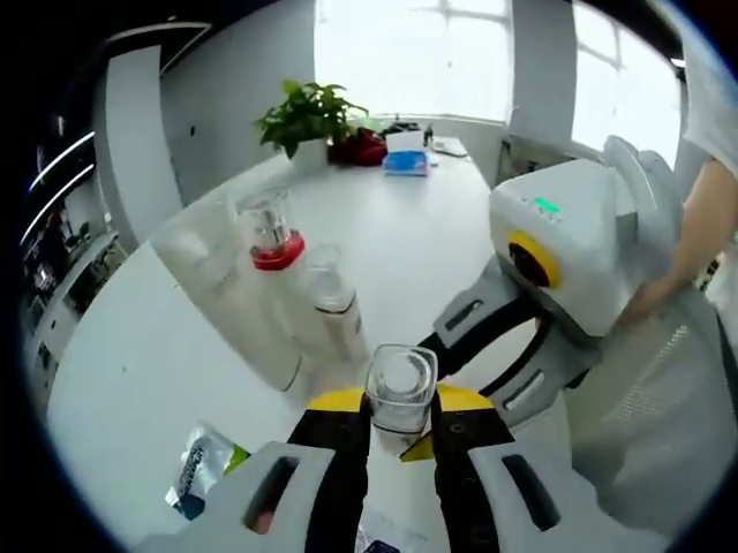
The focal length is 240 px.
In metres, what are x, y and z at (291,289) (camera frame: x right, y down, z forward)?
(-0.074, 0.004, 0.166)

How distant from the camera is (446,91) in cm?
152.8

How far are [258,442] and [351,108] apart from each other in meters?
0.990

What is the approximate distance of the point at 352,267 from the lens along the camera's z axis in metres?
0.347

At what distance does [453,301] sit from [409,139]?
2.174ft

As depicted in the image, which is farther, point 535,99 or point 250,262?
point 535,99

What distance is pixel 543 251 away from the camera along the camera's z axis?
0.070 metres

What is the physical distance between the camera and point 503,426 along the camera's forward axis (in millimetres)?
66

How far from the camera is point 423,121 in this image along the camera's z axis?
5.535 ft

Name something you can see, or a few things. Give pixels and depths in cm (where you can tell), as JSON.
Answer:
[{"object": "worktop", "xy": [392, 230], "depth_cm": 42.4}, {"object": "white tabletop", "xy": [150, 357]}]

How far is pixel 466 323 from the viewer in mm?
137

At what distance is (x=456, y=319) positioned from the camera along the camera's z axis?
0.469ft

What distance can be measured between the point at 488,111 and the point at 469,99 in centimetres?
18.7

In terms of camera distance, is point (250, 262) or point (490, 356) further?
point (490, 356)

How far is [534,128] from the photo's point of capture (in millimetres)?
1486

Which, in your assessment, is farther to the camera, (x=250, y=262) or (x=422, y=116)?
(x=422, y=116)

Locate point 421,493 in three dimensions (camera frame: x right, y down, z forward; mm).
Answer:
(21, 161, 135)

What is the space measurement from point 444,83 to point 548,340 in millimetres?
2210
